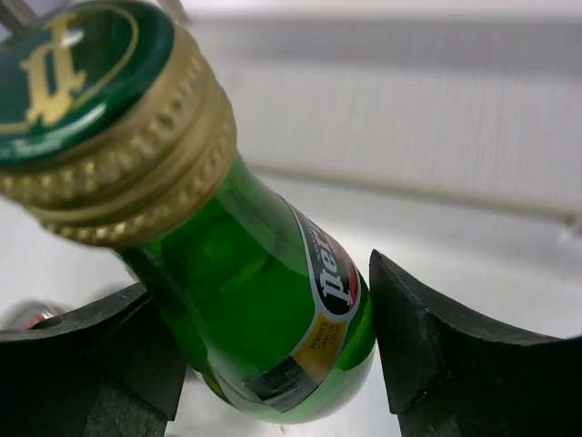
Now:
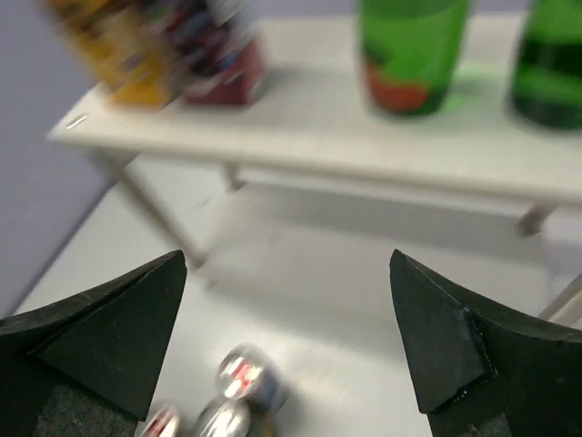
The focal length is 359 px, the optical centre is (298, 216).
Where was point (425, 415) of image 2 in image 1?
on the gripper
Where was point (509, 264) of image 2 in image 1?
out of view
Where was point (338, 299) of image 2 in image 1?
[342, 124]
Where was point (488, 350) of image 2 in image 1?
on the gripper
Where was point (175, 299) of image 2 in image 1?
on the gripper
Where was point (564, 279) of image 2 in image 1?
out of view
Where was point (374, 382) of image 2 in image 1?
[393, 248]
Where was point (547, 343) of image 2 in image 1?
on the gripper
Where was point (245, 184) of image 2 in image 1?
out of view
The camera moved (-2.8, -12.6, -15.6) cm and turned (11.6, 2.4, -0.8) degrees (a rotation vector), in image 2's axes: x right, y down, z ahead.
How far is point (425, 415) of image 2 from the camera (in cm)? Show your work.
Same point in image 1: it moves with the camera, so can't triangulate
Depth ≈ 10.6 cm
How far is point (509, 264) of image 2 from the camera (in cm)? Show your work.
Same point in image 1: out of view, so can't triangulate
Depth ≈ 47.0 cm
